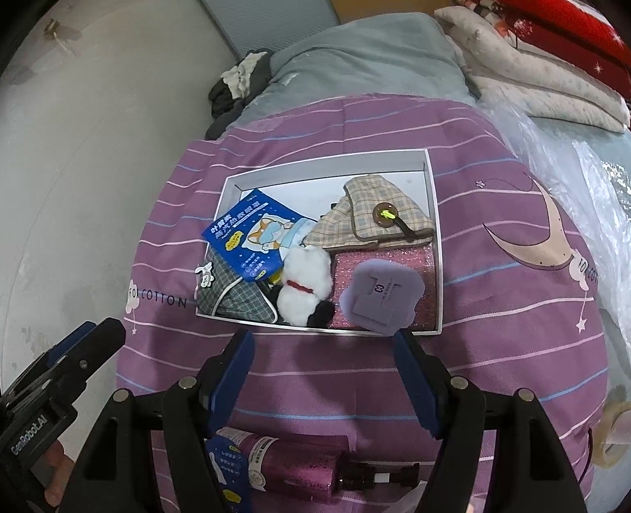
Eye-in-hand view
[request] Can you tell how far the surface at x=463, y=186 is from the camera in inches? Just the number.
[reply] 8.9
[request] The surface at x=114, y=341 and the surface at x=242, y=298: which of them is farther from the lens?
[reply] surface at x=242, y=298
[request] If you stretched a string from the surface at x=114, y=341 straight to the surface at x=498, y=351, how long would it be in inches? Just the number.
[reply] 10.9
